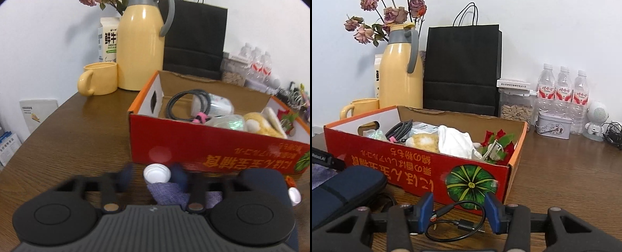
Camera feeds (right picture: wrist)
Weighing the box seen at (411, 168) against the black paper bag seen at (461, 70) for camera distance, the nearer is the box.
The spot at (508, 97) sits 592 millimetres from the camera.
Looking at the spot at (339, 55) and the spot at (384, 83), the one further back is the spot at (339, 55).
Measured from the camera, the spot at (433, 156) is 213 millimetres away.
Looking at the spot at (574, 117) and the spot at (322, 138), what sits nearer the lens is the spot at (322, 138).
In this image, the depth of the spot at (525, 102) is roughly 580 millimetres.
